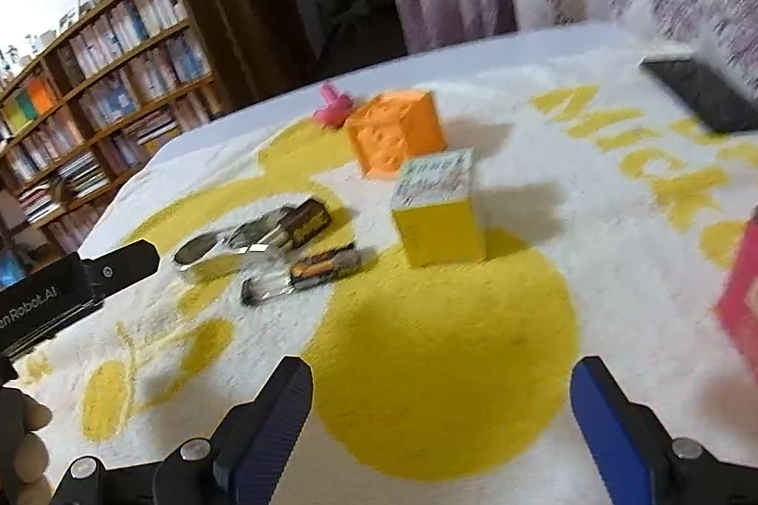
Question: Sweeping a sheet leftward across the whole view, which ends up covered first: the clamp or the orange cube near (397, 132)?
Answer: the orange cube

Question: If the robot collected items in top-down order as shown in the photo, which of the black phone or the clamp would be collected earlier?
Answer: the black phone

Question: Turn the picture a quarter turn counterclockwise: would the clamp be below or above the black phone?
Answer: below

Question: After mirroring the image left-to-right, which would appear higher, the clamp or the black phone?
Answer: the black phone

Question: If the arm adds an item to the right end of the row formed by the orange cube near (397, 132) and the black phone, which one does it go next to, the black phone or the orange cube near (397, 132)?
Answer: the black phone

